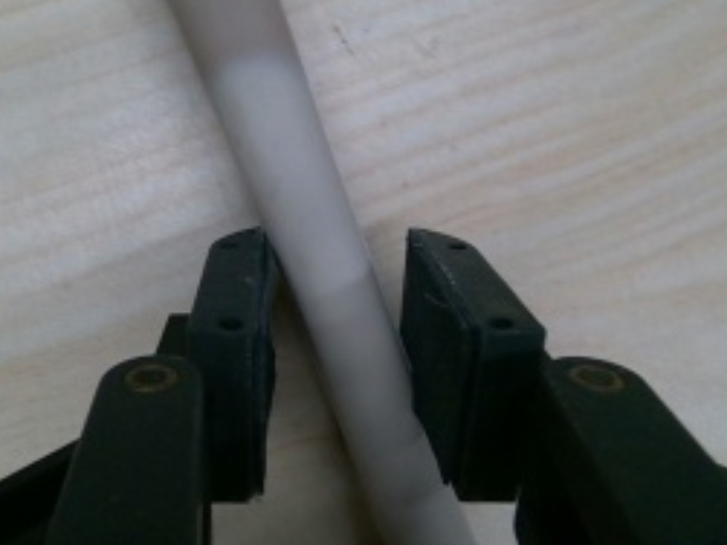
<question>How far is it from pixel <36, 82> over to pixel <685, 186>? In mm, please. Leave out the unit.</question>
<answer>121</answer>
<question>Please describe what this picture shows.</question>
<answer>The picture shows the two dark jaws of a gripper positioned on either side of a long, pale cylindrical object above a light surface with a wood-like grain.</answer>
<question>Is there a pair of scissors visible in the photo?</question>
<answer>No, there is no pair of scissors in view.</answer>
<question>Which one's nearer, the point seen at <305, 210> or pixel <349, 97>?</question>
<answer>point seen at <305, 210></answer>
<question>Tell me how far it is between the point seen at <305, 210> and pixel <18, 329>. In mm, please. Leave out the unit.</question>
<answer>59</answer>
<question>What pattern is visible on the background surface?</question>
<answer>A streaky wood grain</answer>
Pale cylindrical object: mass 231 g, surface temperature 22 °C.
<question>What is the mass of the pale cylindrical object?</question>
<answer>The mass of the pale cylindrical object is 231 g.</answer>
